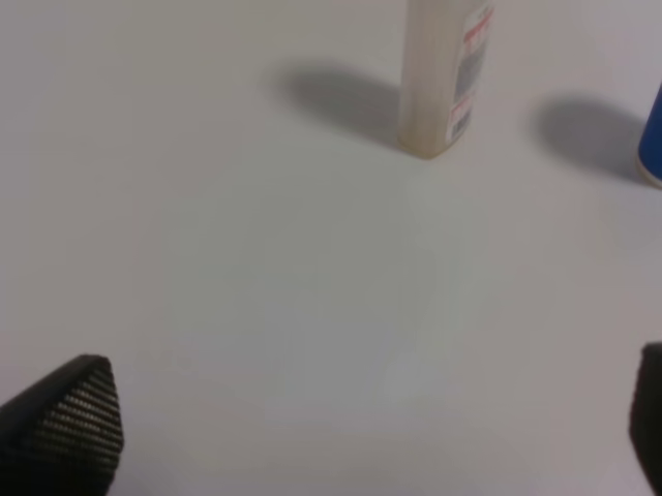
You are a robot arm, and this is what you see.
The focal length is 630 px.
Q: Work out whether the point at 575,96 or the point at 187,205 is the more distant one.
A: the point at 575,96
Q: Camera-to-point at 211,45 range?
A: 53.3cm
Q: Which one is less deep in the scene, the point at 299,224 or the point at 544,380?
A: the point at 544,380
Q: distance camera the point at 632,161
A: 45.3cm
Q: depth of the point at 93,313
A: 36.0cm
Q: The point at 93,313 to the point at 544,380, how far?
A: 25.3cm
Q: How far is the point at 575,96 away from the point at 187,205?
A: 31.3cm
